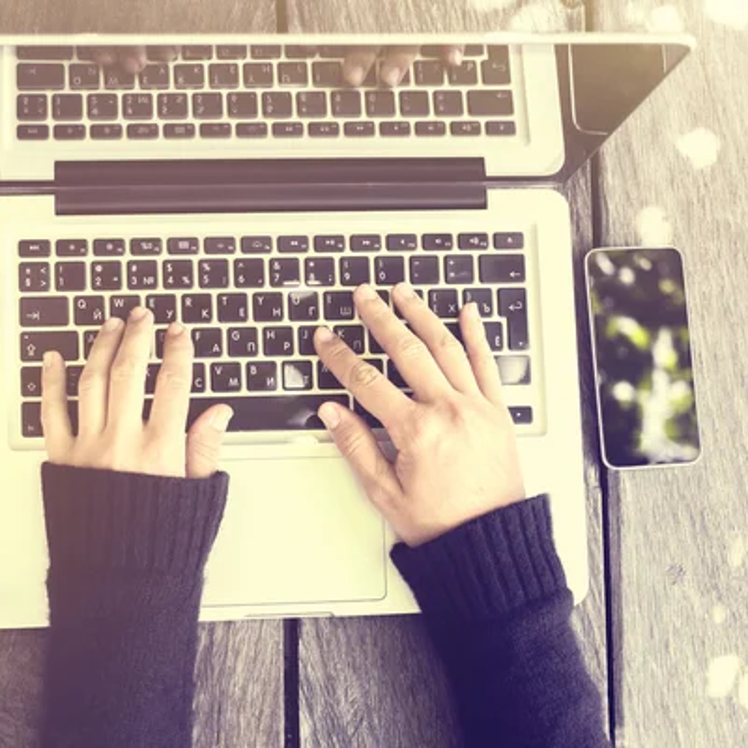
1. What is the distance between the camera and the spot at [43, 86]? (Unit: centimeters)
72.8 cm.
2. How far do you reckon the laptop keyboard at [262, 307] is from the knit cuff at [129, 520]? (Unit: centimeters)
13.4 cm.
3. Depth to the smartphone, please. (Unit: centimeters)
76.5 cm.
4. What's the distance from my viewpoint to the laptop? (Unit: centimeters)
74.3 cm.
